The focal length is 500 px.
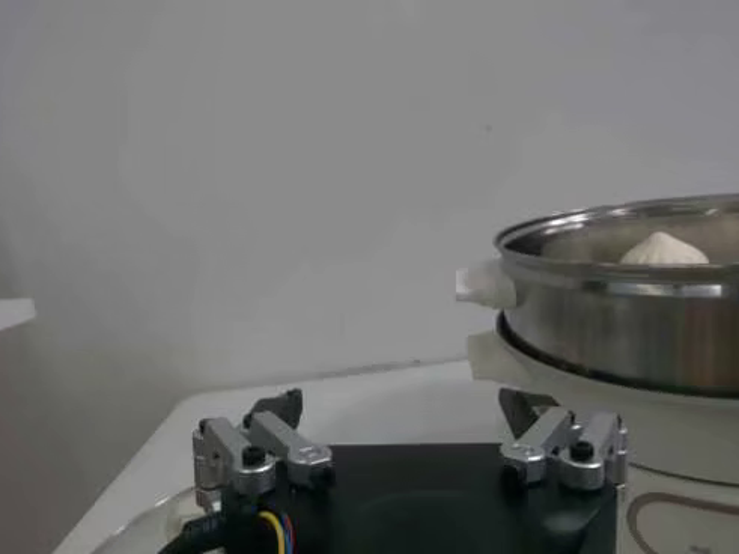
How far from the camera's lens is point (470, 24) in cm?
63.1

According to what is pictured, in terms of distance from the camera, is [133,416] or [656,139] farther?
[133,416]

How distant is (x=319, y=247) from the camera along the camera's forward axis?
707mm

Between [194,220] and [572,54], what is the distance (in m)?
0.555

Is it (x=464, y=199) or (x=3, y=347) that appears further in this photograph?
(x=3, y=347)

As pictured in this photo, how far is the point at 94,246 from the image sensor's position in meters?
0.714

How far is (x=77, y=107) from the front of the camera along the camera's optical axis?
2.198 ft

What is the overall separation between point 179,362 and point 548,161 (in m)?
0.610

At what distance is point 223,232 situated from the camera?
705mm

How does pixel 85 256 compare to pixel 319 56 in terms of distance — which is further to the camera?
pixel 85 256

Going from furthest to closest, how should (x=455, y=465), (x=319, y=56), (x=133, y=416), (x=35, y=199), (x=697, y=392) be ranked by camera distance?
(x=133, y=416) > (x=35, y=199) > (x=319, y=56) > (x=697, y=392) > (x=455, y=465)

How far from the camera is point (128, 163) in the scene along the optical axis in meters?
0.686

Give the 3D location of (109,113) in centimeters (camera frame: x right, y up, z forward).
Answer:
(-35.2, 22.1, 67.1)

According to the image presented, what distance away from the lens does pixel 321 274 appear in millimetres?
716

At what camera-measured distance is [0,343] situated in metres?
0.752

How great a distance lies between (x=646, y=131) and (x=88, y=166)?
0.765 m

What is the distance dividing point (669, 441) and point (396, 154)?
49.2cm

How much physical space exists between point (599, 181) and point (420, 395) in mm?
381

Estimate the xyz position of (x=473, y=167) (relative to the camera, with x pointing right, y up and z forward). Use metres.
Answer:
(0.142, 0.149, 0.675)

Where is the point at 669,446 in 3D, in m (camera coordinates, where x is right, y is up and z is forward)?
(0.173, -0.098, 0.280)

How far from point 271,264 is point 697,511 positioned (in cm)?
56.6

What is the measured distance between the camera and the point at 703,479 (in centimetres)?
27.9

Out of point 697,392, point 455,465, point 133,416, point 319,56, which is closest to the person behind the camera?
point 455,465
